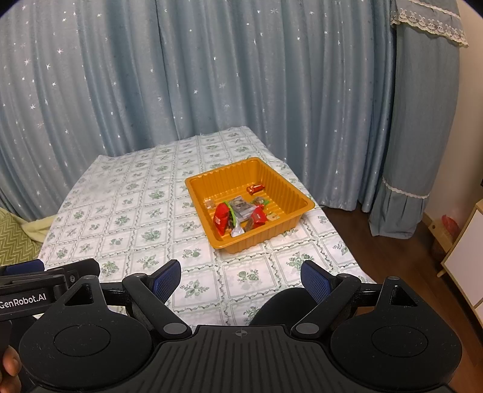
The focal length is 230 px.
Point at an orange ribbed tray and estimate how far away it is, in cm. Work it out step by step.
Location: (281, 184)
Edges: (200, 220), (291, 183)
Span in pixels = √((291 − 200)² + (220 − 183)²) = 98 px
Real span ≈ 21.7 cm
Depth = focal length × real span ÷ span in pixels = 230 × 21.7 ÷ 98 = 50.9 cm
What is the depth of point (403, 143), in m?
0.97
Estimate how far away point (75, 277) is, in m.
0.13
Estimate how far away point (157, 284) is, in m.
0.10
